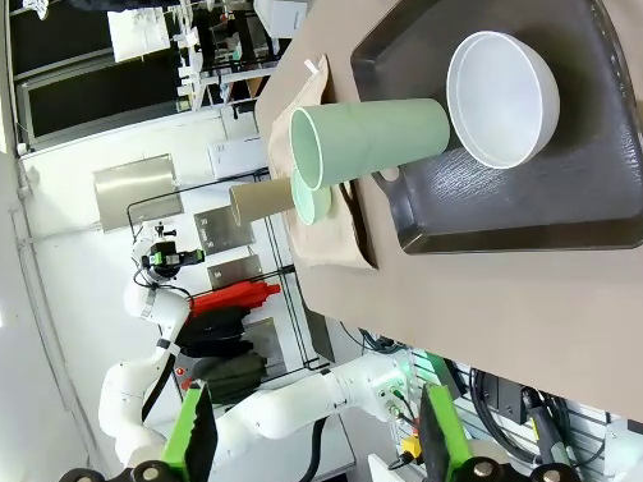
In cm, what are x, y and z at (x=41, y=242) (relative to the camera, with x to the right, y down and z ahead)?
(-258.0, -2.7, 377.4)

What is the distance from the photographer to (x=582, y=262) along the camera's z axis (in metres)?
0.367

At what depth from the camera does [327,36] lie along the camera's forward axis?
712 mm

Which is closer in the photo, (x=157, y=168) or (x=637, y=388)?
(x=637, y=388)

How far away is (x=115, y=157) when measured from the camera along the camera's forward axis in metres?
3.951

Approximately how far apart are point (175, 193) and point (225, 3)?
190.5 centimetres

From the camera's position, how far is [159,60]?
3833 mm

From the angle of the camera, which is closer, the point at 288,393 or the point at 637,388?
the point at 637,388

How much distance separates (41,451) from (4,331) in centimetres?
99.8

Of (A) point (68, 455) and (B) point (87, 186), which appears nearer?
(A) point (68, 455)

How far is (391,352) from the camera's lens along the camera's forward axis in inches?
43.24

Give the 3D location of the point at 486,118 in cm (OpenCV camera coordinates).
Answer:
(15.1, -11.4, 40.0)

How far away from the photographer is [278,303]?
4.539 meters

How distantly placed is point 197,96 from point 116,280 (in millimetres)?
1968

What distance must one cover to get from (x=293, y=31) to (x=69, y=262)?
9.407 feet

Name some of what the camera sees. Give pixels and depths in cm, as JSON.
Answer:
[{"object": "black tray", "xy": [534, 202], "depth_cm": 40.4}]

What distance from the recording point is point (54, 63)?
3491 mm

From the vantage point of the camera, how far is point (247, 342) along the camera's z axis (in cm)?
439.2
